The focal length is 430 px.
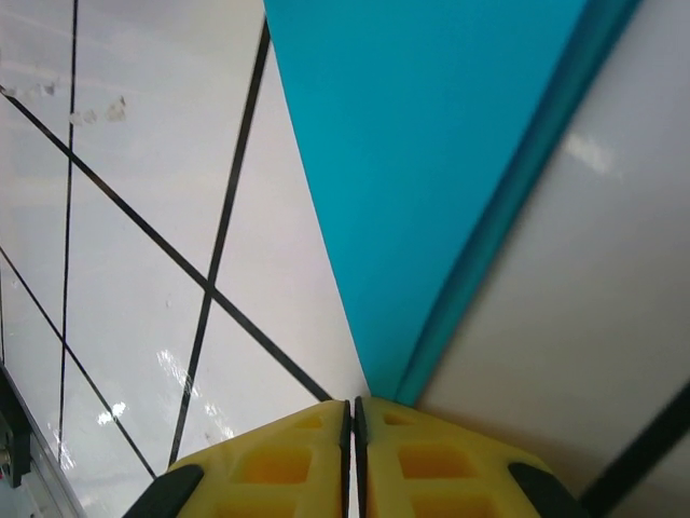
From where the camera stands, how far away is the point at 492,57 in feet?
0.212

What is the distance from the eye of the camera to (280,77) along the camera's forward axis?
3.67 inches

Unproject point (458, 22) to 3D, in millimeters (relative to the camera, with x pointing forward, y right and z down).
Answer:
(67, 18, -38)

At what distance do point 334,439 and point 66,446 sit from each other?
0.819 ft

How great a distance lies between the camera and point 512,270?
7.0cm

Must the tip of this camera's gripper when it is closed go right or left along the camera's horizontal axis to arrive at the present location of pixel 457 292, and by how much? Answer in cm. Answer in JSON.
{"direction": "right", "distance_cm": 1.8}

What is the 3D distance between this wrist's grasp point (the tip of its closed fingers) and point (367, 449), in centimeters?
2.6

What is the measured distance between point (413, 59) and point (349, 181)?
25mm

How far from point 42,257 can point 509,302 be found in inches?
9.12

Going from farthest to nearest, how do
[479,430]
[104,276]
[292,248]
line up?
[104,276] > [292,248] > [479,430]

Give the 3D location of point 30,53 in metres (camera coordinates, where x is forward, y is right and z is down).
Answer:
(0.179, -0.133, -0.089)

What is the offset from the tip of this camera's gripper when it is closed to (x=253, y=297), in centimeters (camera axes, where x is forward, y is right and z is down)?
(2.0, -2.6, -2.6)

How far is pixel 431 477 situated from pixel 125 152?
0.136m

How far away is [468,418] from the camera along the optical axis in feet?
0.260

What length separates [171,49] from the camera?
0.383 feet

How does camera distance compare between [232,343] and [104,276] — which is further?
[104,276]

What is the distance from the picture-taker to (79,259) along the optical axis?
0.185 metres

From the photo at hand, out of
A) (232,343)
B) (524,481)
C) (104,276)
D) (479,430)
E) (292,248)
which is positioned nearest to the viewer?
(524,481)

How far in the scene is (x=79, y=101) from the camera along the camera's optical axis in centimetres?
15.8

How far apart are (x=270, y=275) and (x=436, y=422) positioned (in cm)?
5.3

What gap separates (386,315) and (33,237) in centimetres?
21.7

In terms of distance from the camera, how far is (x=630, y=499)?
6.4 cm

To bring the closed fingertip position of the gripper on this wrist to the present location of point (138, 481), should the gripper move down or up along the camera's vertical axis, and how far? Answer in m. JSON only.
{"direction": "down", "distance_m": 0.061}

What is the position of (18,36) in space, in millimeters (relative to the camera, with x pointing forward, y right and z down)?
(184, -142, -99)

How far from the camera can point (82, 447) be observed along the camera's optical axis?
8.87 inches

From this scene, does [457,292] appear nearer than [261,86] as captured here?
Yes
